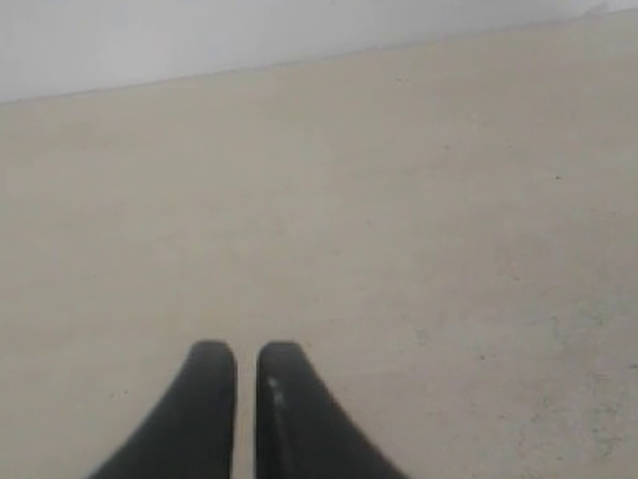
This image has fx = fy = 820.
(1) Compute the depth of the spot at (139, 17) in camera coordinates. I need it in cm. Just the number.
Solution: 62.9
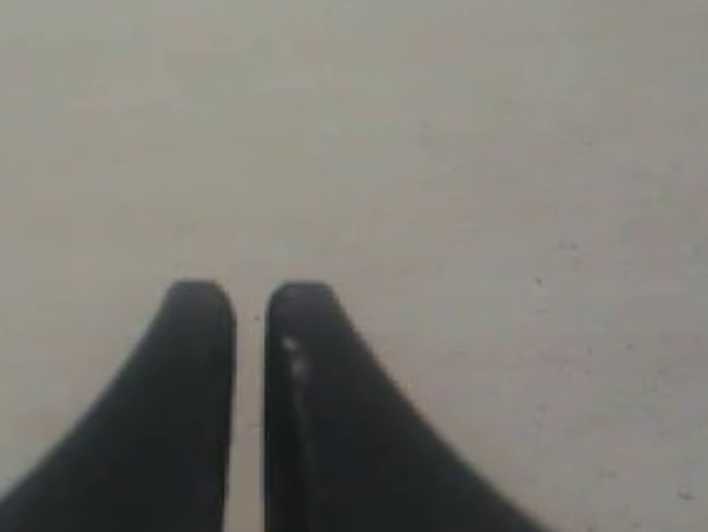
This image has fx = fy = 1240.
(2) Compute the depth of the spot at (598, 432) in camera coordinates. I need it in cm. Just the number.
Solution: 34.3
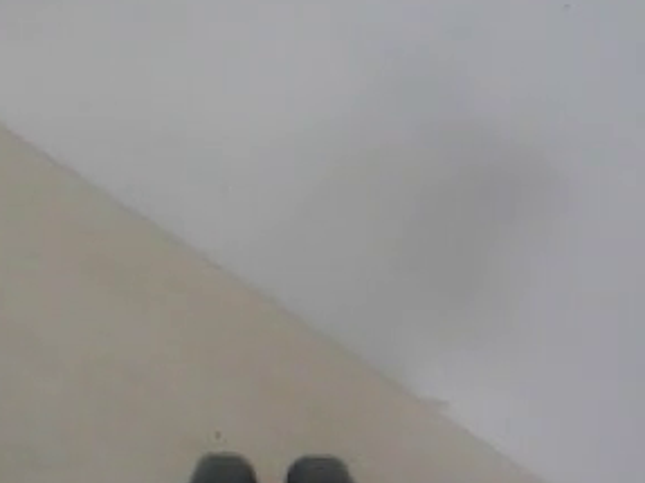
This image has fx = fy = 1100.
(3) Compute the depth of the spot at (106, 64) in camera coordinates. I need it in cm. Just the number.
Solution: 64.3
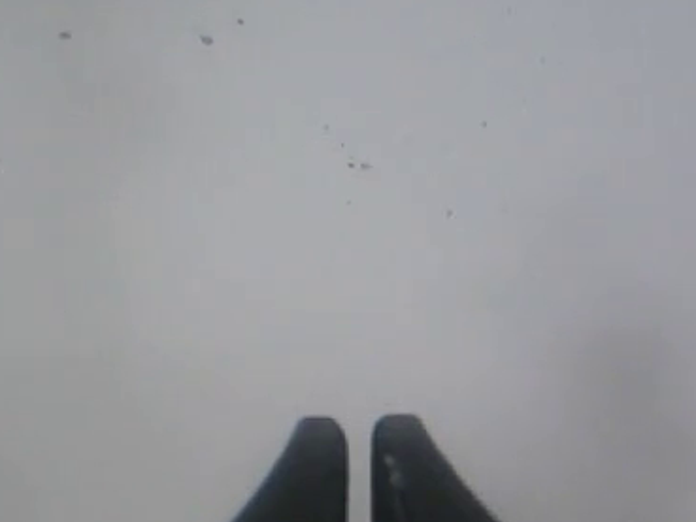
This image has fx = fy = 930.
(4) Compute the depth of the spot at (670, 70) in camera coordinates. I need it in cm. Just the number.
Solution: 69.7
